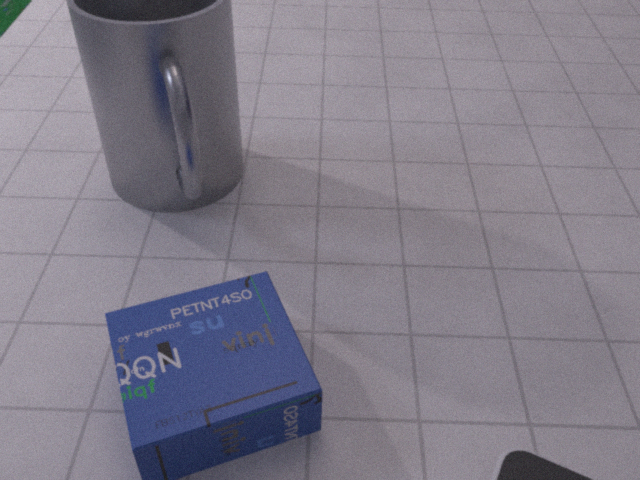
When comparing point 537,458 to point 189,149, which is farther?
point 189,149

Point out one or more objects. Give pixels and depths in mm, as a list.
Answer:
- box (211, 377): 253 mm

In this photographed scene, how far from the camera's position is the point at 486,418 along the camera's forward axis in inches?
10.86

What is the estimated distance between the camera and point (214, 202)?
1.236 ft

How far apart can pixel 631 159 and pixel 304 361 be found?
0.908ft

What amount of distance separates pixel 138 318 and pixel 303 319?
0.079 meters

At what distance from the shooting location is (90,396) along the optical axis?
28.0 cm

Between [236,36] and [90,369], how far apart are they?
1.088ft

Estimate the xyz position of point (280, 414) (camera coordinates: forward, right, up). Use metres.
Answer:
(0.250, -0.015, -0.067)

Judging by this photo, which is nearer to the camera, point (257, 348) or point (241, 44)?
point (257, 348)

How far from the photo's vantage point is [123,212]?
369 mm

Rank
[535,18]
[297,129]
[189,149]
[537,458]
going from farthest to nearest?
[535,18], [297,129], [189,149], [537,458]

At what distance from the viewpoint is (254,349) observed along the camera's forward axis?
0.863 ft

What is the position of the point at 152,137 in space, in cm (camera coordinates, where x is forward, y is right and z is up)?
(33.5, -8.6, 5.2)

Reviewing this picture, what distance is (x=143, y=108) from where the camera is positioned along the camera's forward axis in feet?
1.062

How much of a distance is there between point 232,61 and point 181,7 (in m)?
0.054

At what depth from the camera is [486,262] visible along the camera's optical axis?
1.132 ft

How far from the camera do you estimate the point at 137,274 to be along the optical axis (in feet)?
1.095
